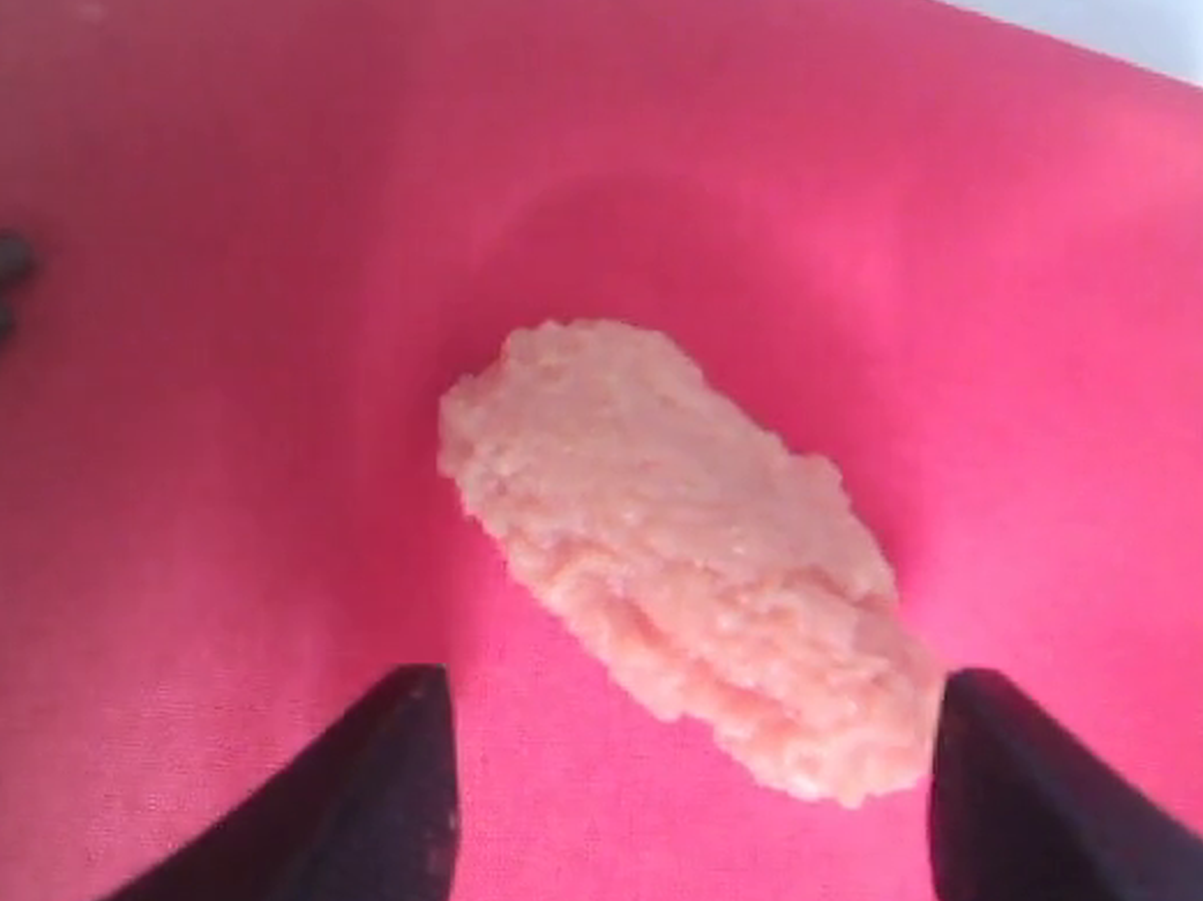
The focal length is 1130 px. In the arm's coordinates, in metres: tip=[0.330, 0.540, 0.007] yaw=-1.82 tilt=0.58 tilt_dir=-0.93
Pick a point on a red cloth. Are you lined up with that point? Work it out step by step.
Red cloth: at (236, 504)
Where the gripper would land: (661, 725)
Error right in the picture ≈ -0.044 m
Error up in the picture ≈ 0.024 m
Picture right, in the arm's axes = (cos(yaw), sin(yaw)) = (cos(-1.82), sin(-1.82)) = (-0.247, -0.969)
Picture up, in the arm's axes = (-sin(yaw), cos(yaw)) = (0.969, -0.247)
Move = error right · picture right + error up · picture up = -0.044 · (-0.247, -0.969) + 0.024 · (0.969, -0.247) = (0.034, 0.037) m
Target = tip + move = (0.330, 0.540) + (0.034, 0.037) = (0.364, 0.577) m
Length of the move = √(0.034² + 0.037²) = 0.050 m
Lined up (within 0.02 m)? 0.050 ≥ 0.02, so no
